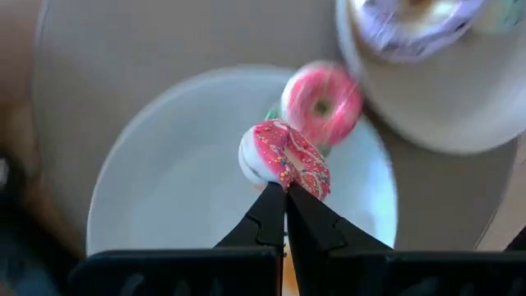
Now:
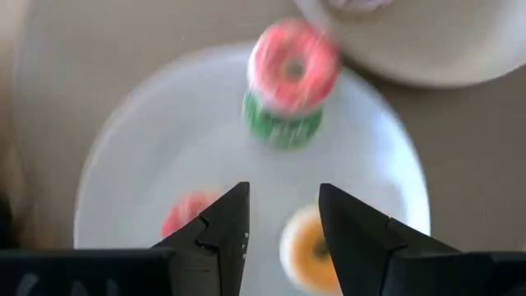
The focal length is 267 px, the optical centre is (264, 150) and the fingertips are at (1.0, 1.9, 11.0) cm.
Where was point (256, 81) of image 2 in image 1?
[289, 113]
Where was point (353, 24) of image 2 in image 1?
[378, 67]
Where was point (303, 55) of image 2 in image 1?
[333, 99]
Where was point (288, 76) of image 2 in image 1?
[315, 113]
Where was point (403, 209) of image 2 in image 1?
[375, 234]
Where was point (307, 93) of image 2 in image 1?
[330, 134]
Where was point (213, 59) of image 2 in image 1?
[246, 76]
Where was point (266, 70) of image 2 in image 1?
[299, 106]
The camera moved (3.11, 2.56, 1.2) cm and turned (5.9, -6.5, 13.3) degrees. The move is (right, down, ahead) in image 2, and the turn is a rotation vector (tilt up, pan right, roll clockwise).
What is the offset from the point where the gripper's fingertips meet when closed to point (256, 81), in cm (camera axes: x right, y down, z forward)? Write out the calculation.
In image 1: (289, 113)
Lens distortion: small
Corrected for the turn = (289, 113) rotated by (-5.9, 6.5, -13.3) degrees = (313, 132)
Parallax in x = 313 - 256 = 57 px
Pixels from centre = 313 - 264 = 49 px
Depth = (focal length · move right - pixels from centre · move ahead) / parallax = (267 · 3.11 - 49 · 1.2) / 57 = (830.37 - 58.8) / 57 = 771.57 / 57 = 13.5 cm
Right of the camera = (x - centre x) · depth / focal length = (256 - 264) · 13.5 / 267 = -0.4 cm
Down from the camera = (y - centre y) · depth / focal length = (81 - 150) · 13.5 / 267 = -3.5 cm
Offset = (right, down, depth) - fingertips = (-0.4, -3.5, 13.5) - (1.0, 1.9, 11.0) = (-1.4, -5.4, 2.5) cm
Between the fingers? no
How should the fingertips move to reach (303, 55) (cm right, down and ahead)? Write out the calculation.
In image 1: (333, 99)
Lens distortion: small
Corrected for the turn = (333, 99) rotated by (-5.9, 6.5, -13.3) degrees = (354, 107)
Parallax in y = 107 - 55 = 52 px
Pixels from centre = 107 - 150 = -43 px
Depth = (focal length · move down - pixels from centre · move ahead) / parallax = (267 · 2.56 - (-43) · 1.2) / 52 = (683.52 - (-51.6)) / 52 = 735.12 / 52 = 14.1 cm
Right of the camera = (x - centre x) · depth / focal length = (303 - 264) · 14.1 / 267 = 2.1 cm
Down from the camera = (y - centre y) · depth / focal length = (55 - 150) · 14.1 / 267 = -5.0 cm
Offset = (right, down, depth) - fingertips = (2.1, -5.0, 14.1) - (1.0, 1.9, 11.0) = (1.1, -6.9, 3.1) cm
Between the fingers? no
